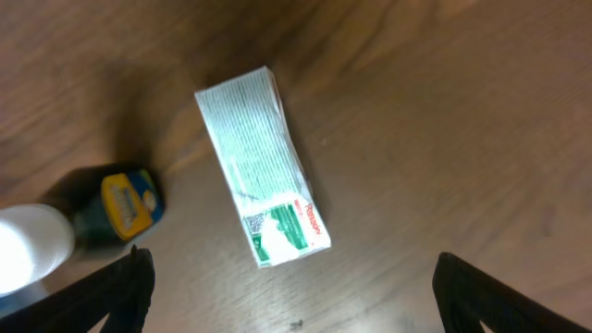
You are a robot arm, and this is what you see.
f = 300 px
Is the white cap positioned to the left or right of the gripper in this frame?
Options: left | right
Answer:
left
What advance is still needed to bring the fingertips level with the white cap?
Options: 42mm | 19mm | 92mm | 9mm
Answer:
19mm
